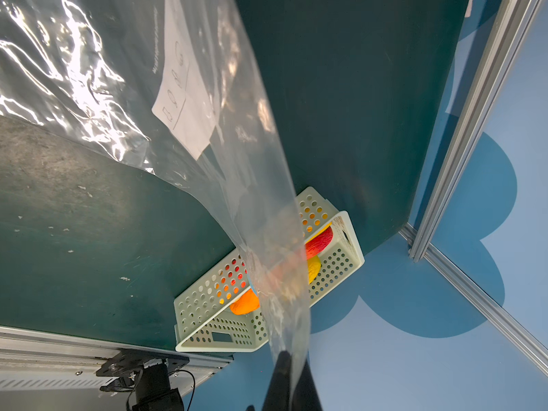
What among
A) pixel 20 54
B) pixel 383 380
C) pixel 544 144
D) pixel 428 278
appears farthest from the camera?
pixel 428 278

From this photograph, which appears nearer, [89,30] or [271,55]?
[89,30]

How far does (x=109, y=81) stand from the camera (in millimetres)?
198

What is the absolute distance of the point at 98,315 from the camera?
0.36m

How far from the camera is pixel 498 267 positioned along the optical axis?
0.48 meters

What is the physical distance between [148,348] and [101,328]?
0.14 meters

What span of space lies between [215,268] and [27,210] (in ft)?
0.74

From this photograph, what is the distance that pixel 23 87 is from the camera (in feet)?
0.60

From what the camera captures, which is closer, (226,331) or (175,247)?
(175,247)

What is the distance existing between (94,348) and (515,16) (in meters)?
0.72

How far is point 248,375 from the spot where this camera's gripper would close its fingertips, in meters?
0.72

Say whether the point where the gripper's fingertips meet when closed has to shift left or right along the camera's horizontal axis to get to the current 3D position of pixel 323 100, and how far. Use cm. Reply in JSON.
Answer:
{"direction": "right", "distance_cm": 5.7}

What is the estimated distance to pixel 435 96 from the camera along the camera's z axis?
387 millimetres

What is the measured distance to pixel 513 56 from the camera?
0.27 m

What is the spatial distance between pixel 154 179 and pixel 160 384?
1.371 feet

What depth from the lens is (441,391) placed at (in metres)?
0.51

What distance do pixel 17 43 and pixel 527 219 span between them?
2.171ft

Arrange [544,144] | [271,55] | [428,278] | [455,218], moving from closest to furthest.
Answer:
[271,55] < [544,144] < [455,218] < [428,278]

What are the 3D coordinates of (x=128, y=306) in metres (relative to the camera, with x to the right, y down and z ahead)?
(-0.231, 0.151, 0.376)

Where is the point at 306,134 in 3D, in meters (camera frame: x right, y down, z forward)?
(0.046, -0.090, 0.320)

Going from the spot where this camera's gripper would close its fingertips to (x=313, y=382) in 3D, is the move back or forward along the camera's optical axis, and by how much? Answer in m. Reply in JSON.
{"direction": "back", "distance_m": 0.021}

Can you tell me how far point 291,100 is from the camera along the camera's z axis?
0.916 feet

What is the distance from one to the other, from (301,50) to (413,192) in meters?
0.50

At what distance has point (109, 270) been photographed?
0.32 meters

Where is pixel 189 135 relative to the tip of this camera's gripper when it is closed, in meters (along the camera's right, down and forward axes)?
(-0.092, -0.123, 0.156)

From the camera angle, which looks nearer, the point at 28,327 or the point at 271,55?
the point at 271,55

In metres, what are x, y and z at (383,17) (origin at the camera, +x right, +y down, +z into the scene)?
(0.124, -0.197, 0.266)
